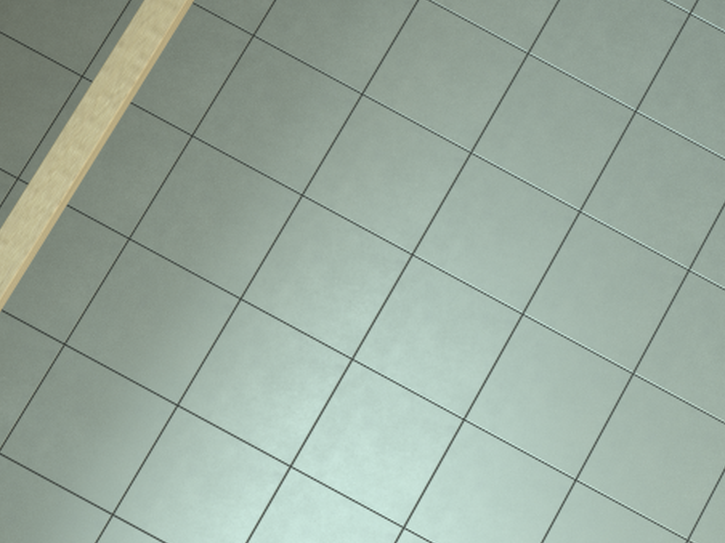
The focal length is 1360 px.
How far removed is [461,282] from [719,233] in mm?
697

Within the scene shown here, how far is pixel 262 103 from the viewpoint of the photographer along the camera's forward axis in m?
3.85

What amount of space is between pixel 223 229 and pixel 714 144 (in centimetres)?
131

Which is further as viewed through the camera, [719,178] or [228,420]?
[719,178]

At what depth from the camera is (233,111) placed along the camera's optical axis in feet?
12.6

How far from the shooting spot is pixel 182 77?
12.7 ft

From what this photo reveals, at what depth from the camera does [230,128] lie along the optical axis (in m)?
3.82

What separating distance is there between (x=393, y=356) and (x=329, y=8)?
0.96 m

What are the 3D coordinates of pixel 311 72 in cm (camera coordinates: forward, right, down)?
(389, -13, -49)

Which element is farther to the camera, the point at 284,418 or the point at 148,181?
the point at 148,181

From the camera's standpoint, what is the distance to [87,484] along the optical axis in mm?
3414

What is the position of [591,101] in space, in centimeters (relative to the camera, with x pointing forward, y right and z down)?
(388, 61, -42)

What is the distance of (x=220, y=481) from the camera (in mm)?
3426

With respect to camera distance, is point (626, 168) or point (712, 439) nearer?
point (712, 439)

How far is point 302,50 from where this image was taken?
392 cm

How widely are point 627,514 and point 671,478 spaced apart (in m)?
0.15

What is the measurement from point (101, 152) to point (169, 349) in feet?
1.81

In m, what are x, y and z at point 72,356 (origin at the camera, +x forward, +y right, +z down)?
(3.55, -0.73, 0.22)

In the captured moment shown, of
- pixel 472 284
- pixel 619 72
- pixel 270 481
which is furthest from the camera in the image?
pixel 619 72

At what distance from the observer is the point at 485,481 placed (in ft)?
11.3

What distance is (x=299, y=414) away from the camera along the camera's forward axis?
11.5 ft

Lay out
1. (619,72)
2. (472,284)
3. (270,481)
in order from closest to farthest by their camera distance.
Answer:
(270,481)
(472,284)
(619,72)

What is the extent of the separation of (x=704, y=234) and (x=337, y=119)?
1.00m
